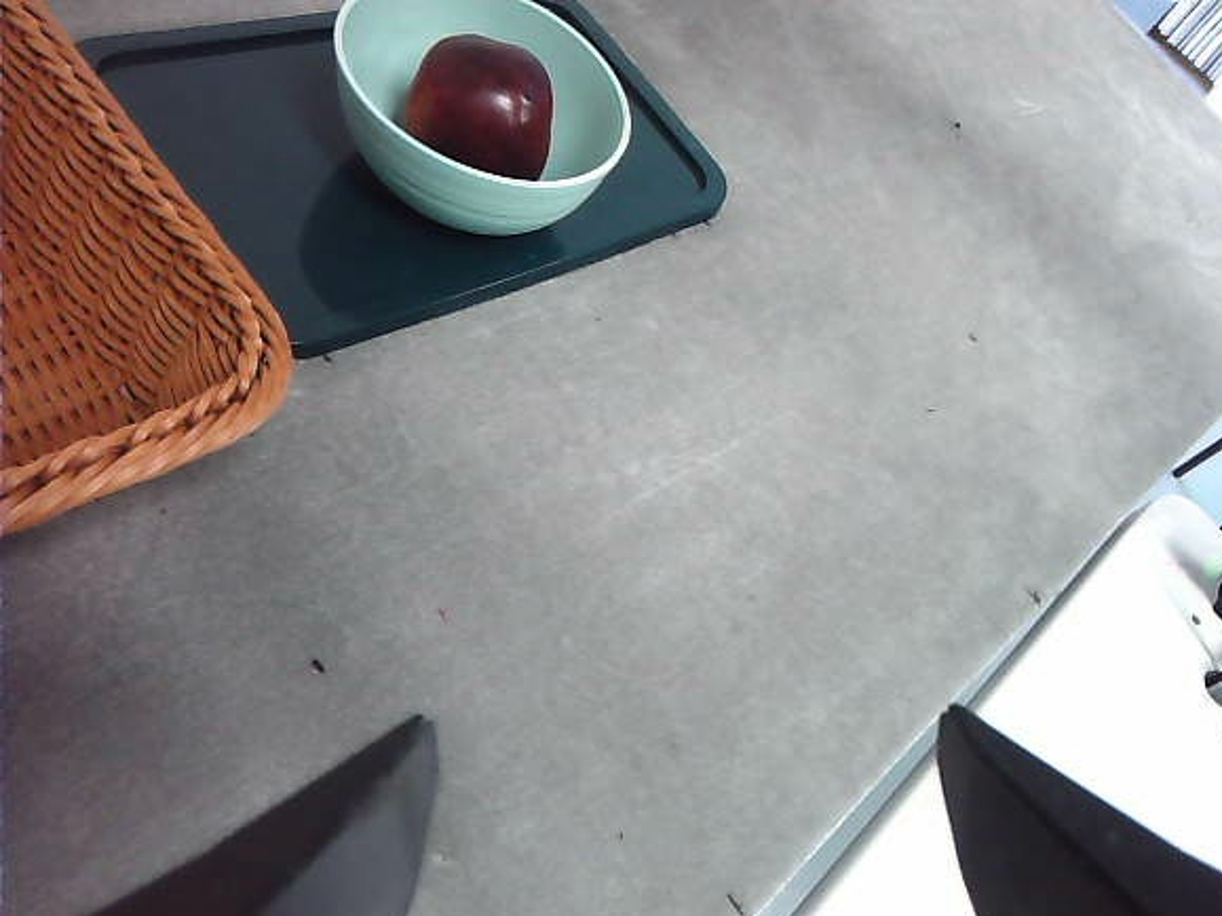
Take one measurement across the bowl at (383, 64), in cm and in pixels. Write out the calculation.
Actual span ~ 11.7 cm
Edge pixels: (347, 118), (632, 118)
Span in the image = 632 - 347 = 285 px
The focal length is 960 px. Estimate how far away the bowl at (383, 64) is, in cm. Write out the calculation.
Depth = focal length * actual span / span in the image = 960 * 11.7 / 285 = 39.4 cm
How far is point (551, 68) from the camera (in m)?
0.437
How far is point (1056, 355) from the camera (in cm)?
56.8
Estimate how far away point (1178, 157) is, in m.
0.777
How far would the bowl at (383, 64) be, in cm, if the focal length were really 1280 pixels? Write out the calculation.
Depth = focal length * actual span / span in the image = 1280 * 11.7 / 285 = 52.5 cm
